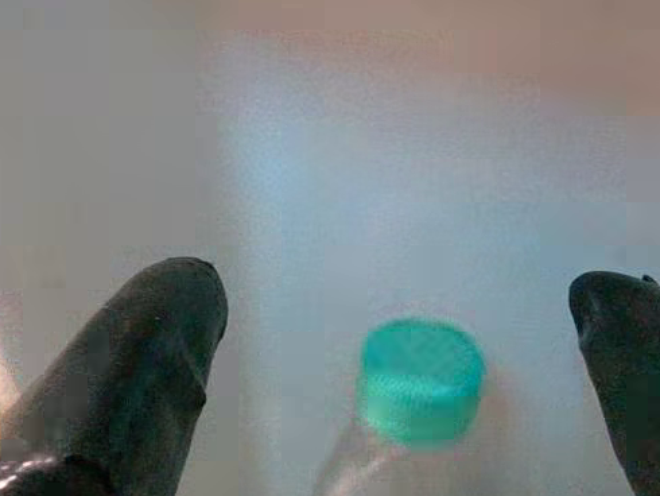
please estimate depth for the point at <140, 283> 8.6 centimeters.
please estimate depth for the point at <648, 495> 7.3 centimeters.
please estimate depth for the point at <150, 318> 7.5 centimeters.
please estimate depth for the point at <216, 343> 9.5 centimeters.
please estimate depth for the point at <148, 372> 6.8 centimeters.
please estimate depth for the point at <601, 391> 8.9 centimeters.
